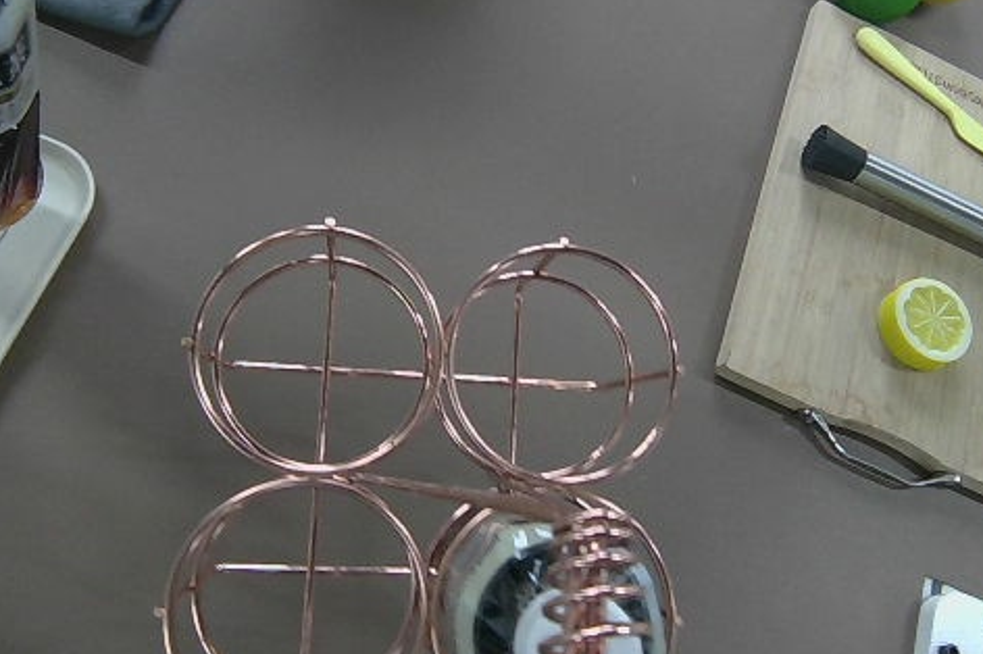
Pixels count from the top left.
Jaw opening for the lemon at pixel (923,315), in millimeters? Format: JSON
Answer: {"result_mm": 55}
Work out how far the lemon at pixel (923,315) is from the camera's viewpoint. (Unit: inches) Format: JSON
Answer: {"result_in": 23.3}
